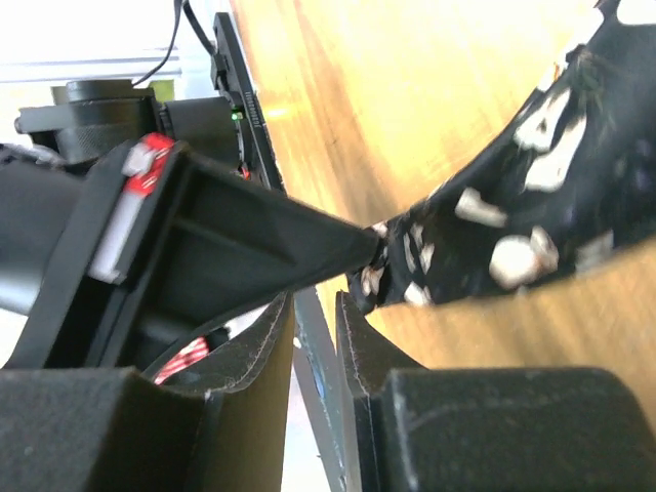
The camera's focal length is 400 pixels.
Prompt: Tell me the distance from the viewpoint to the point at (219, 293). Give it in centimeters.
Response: about 15.2 cm

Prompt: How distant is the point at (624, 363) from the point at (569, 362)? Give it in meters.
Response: about 0.015 m

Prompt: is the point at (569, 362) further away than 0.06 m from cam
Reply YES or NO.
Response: YES

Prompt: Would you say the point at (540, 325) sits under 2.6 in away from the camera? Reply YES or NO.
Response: NO

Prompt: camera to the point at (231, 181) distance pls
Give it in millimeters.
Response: about 146 mm

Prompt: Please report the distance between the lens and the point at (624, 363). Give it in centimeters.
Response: about 9.4 cm

